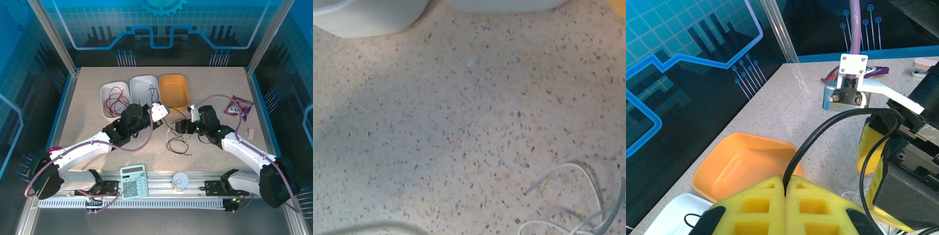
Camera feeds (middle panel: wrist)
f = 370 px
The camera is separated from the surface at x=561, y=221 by 8.5in.
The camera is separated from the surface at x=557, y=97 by 9.8in.
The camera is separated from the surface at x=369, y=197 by 12.7in.
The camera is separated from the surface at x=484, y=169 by 10.4in.
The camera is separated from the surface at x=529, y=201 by 9.2in.
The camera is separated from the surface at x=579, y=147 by 8.9in.
